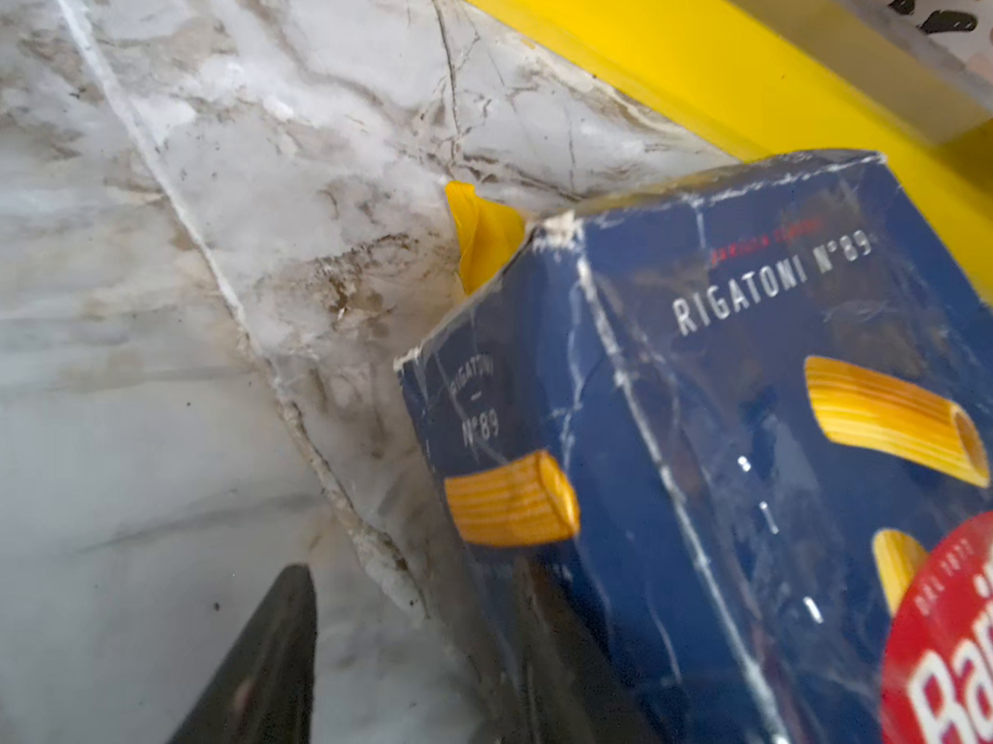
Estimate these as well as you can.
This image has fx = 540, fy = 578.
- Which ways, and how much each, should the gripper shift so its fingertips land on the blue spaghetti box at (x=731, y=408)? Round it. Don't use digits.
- Right by six centimetres, then up by three centimetres, then forward by two centimetres.
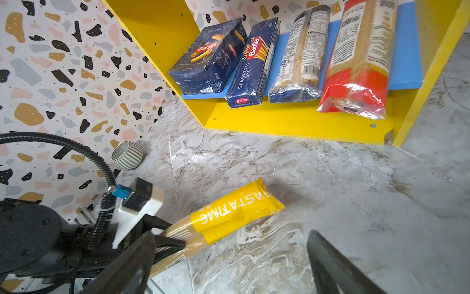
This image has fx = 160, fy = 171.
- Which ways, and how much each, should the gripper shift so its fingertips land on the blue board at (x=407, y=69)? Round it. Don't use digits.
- Right by twenty-five centimetres, then up by seven centimetres, then forward by eighteen centimetres.
